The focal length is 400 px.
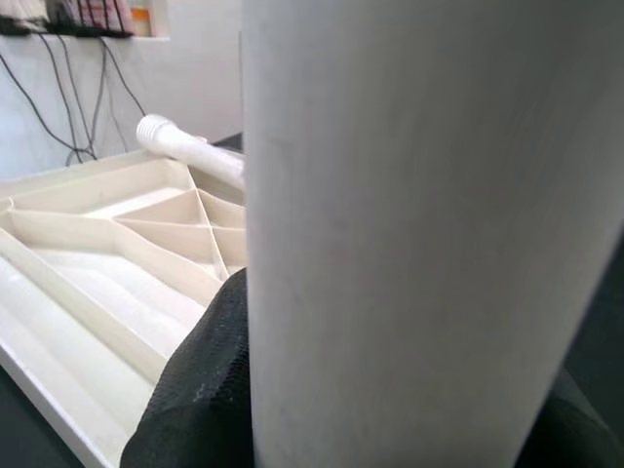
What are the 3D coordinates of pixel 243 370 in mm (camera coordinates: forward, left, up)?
(60, 10, -21)

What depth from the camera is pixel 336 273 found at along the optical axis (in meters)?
0.05

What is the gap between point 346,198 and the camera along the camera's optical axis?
4.7 cm

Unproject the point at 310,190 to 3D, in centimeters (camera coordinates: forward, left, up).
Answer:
(4.9, 0.0, 0.5)

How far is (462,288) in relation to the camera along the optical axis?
0.05 metres

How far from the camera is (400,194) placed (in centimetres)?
4.5

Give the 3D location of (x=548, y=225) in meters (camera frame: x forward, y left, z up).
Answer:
(0.046, -0.027, 0.001)

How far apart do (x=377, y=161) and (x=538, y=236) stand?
2.1 centimetres

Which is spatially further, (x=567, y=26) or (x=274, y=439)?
(x=274, y=439)

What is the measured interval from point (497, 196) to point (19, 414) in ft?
0.77

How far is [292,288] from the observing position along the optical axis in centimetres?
5.4

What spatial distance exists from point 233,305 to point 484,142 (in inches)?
1.76

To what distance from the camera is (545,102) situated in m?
0.04

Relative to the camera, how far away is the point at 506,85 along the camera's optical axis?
4.1 centimetres

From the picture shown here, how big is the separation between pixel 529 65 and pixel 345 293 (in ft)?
0.11

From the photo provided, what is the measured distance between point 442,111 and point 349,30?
13mm

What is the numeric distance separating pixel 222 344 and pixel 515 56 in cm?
5.3

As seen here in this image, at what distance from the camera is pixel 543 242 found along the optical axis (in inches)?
1.83

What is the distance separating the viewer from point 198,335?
2.50 inches
